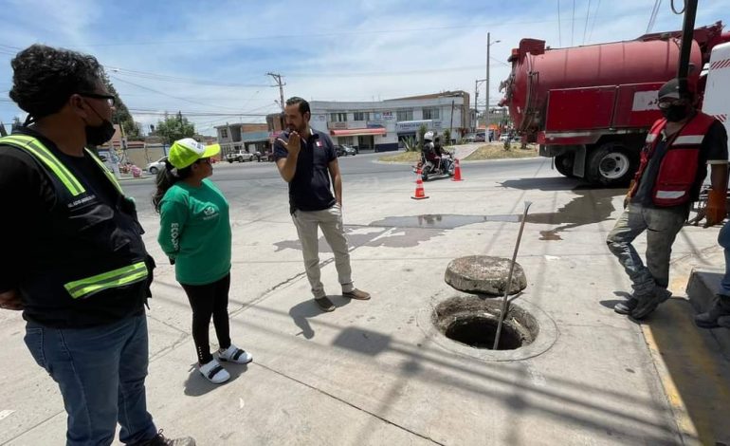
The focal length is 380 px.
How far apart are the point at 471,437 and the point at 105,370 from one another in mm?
1760

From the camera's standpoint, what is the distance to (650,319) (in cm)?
305

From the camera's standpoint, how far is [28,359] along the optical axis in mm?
2971

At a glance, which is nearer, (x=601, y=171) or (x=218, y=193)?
(x=218, y=193)

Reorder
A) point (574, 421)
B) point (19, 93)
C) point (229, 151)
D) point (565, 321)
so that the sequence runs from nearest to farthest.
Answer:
point (19, 93) → point (574, 421) → point (565, 321) → point (229, 151)

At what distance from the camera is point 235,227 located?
7.38m

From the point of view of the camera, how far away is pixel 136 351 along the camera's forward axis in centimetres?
181

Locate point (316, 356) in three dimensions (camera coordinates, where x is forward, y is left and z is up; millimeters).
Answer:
(2811, 361, -984)

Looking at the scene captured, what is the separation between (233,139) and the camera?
63.9 metres

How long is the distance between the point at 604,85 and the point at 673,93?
281 inches

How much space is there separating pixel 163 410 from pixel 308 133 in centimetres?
231

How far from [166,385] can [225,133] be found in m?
70.1

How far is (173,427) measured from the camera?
2.19m

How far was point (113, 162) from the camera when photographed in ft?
86.8

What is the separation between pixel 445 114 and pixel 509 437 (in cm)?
5697

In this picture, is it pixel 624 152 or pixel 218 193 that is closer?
pixel 218 193

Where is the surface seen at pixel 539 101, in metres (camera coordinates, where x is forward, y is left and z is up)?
(9.14, -4.20, 2.93)

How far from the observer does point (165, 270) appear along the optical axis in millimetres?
4910

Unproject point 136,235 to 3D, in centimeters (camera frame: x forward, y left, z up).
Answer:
(166, 100, -6)

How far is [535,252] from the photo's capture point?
474 centimetres

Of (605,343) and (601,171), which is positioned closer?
(605,343)

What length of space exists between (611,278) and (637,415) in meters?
2.03

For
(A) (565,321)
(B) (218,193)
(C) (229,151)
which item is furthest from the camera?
(C) (229,151)
